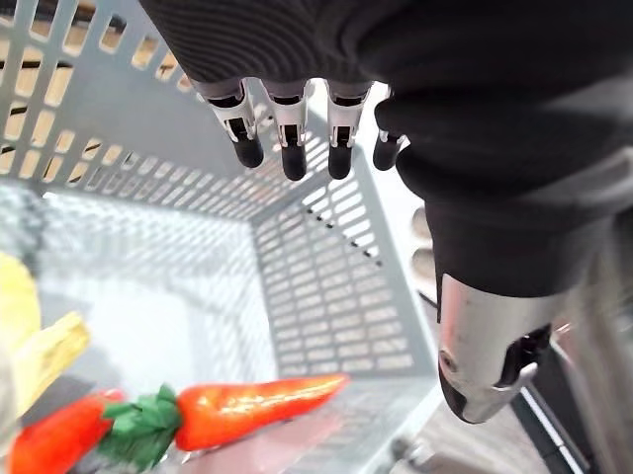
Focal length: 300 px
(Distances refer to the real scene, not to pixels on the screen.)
The spot at x=384, y=242 and the spot at x=593, y=235: distance?
Answer:
approx. 22.0 centimetres
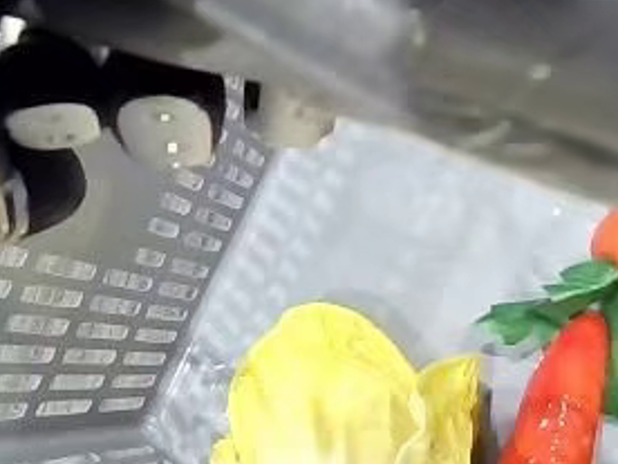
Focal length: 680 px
The spot at x=399, y=10 and the spot at x=482, y=1: distance?
Answer:
approx. 0.8 centimetres
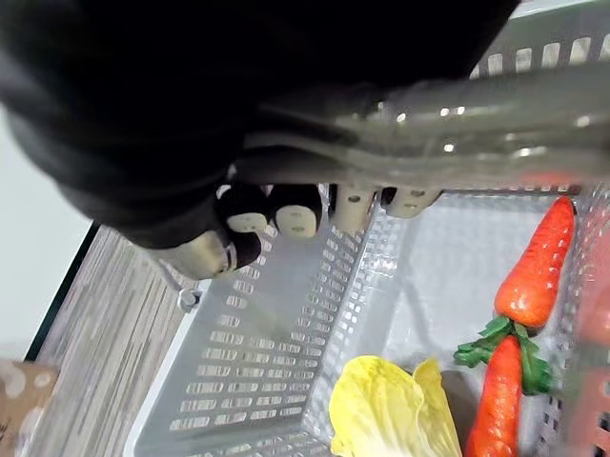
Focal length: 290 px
The basket handle at pixel x=457, y=133 and the spot at x=370, y=180: distance?
Answer:
approx. 2.1 centimetres
